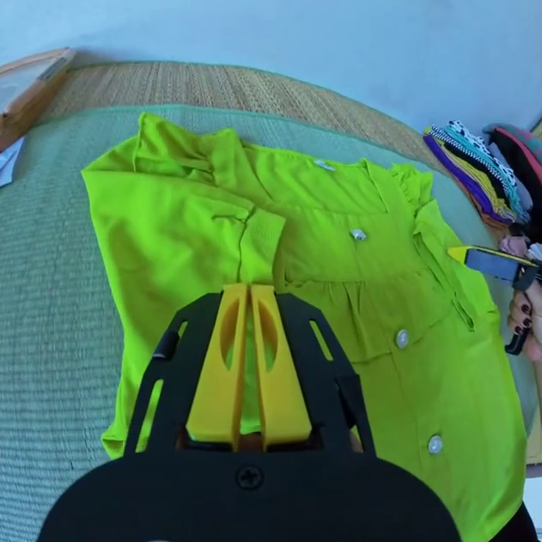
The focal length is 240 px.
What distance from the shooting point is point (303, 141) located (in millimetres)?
407

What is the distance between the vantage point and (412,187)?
429mm

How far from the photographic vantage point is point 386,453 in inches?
7.35

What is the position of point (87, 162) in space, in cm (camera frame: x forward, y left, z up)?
(24.2, 23.3, 14.8)

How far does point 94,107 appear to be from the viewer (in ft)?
0.99

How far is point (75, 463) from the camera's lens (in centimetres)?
10.7

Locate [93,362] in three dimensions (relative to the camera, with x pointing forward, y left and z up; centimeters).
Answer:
(15.3, 14.3, -7.1)

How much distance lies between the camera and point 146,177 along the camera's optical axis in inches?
8.66

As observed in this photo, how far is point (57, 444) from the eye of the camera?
0.11 metres

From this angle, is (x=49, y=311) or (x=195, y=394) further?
(x=49, y=311)

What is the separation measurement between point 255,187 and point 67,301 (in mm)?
242

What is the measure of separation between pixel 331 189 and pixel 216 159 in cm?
16.9

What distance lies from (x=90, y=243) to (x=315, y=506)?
0.856ft

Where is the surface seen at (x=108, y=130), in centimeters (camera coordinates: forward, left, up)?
(28.2, 23.7, 21.9)

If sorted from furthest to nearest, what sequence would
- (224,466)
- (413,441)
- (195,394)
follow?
(413,441)
(195,394)
(224,466)

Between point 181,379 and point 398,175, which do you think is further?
point 398,175

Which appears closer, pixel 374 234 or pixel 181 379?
pixel 181 379

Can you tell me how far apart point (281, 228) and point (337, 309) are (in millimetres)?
101

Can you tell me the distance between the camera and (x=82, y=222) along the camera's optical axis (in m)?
0.20

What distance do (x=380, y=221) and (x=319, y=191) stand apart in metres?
0.11

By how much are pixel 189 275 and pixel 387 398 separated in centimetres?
23.3

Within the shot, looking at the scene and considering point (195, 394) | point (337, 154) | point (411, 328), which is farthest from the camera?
point (337, 154)

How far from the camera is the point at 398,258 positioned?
0.33m
